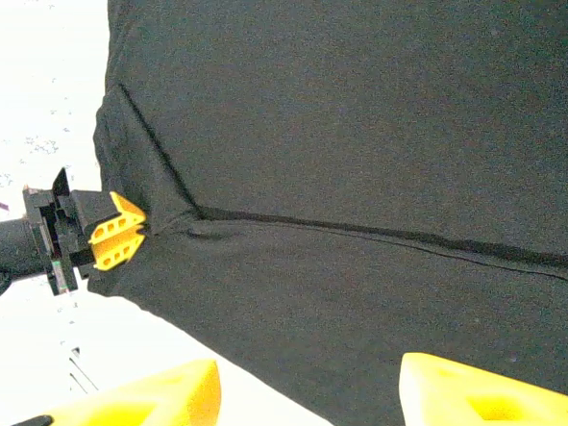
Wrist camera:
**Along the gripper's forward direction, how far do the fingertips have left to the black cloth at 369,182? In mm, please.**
The black cloth at 369,182: 141 mm.

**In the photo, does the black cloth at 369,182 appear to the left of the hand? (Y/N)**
N.

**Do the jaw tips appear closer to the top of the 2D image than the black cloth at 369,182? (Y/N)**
N.

